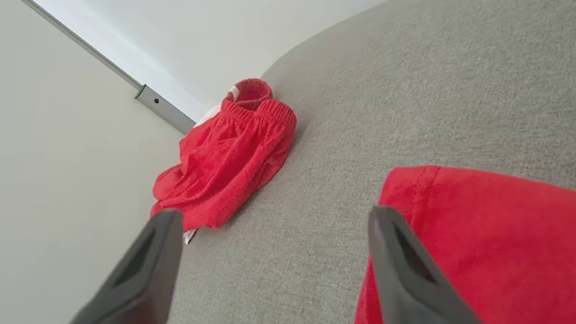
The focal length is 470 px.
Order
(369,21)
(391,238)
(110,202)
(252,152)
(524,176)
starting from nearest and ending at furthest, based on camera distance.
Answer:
(391,238)
(524,176)
(252,152)
(369,21)
(110,202)

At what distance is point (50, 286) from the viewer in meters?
0.948

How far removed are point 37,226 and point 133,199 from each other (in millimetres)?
206

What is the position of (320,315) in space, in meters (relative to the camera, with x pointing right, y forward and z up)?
(0.017, 0.246, -0.082)

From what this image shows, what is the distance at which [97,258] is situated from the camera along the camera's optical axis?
1011mm

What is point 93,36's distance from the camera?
1041 mm

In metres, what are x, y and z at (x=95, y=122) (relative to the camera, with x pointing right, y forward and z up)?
(-0.428, 1.044, 0.088)

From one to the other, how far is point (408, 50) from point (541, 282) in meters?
0.241

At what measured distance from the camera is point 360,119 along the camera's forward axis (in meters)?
0.324

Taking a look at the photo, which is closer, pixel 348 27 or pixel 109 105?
pixel 348 27

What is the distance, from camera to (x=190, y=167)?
42.8cm

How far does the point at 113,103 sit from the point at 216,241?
78.2 cm

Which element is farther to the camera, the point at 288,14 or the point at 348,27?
the point at 288,14

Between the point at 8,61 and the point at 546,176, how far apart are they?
3.430 ft

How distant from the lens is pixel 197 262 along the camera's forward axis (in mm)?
406

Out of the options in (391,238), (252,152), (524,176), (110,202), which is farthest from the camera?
(110,202)

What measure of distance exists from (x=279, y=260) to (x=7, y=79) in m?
0.892

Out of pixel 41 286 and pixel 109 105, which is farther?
pixel 109 105

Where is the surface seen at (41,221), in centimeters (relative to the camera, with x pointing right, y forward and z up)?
(-50.7, 95.5, -12.3)

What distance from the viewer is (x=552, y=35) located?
237mm

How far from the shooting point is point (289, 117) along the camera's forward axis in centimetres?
37.1

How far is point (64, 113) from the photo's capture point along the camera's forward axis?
3.304 ft

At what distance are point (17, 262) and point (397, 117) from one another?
35.46 inches
